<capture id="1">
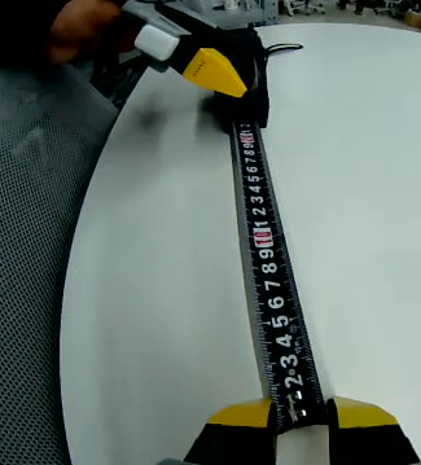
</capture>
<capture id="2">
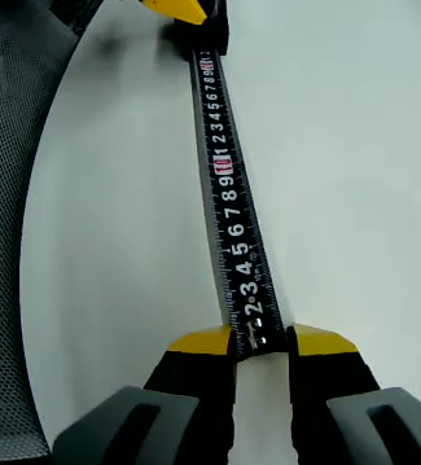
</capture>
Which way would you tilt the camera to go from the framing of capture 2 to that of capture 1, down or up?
up
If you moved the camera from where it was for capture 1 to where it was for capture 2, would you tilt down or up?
down
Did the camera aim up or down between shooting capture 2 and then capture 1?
up
